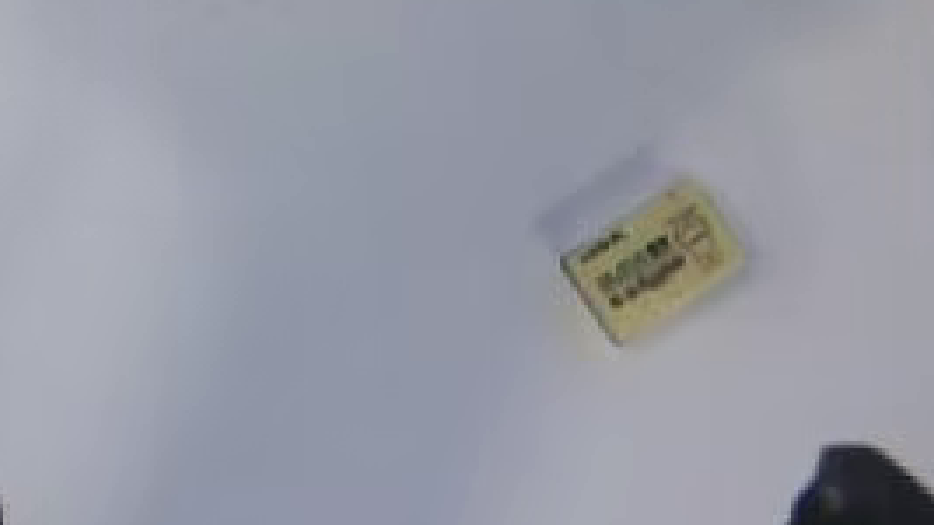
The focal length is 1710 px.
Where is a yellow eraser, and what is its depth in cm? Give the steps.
Location: (669, 250)
Edges: (587, 306), (723, 219)
Size in pixels = √((723 - 587)² + (306 - 219)²) = 161 px
True size ≈ 3.3 cm
Depth = focal length × true size / size in pixels = 1710 × 3.3 / 161 = 35.0 cm
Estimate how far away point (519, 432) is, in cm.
35.5
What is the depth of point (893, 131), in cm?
36.9
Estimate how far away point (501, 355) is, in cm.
35.8
